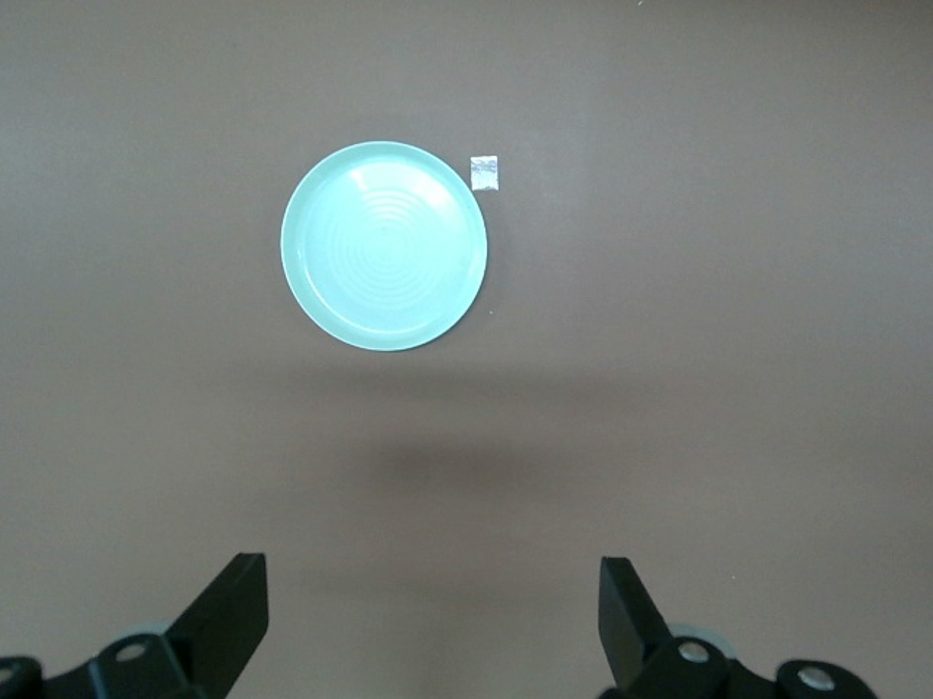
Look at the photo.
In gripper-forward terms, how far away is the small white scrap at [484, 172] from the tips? 14.2 inches
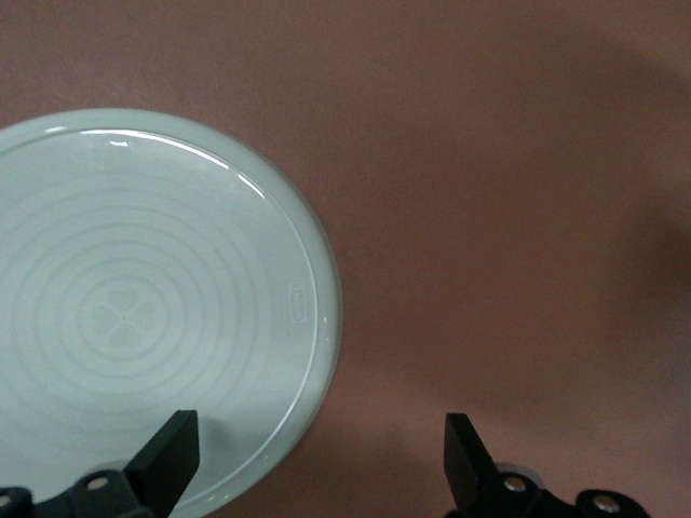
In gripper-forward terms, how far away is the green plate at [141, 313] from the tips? 0.6 inches
